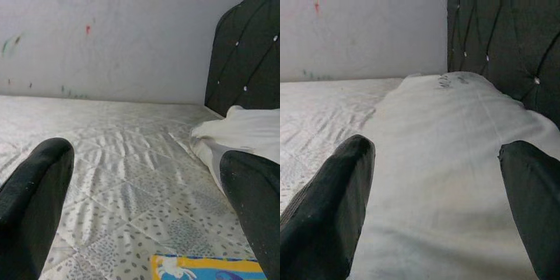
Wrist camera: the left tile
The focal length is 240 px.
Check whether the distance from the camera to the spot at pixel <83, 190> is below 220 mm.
no

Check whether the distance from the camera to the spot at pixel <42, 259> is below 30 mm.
no

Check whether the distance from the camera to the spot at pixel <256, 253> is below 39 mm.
no

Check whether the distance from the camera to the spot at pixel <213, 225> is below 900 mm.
yes

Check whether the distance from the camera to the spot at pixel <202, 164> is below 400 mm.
no

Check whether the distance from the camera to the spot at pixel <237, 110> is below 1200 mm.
yes

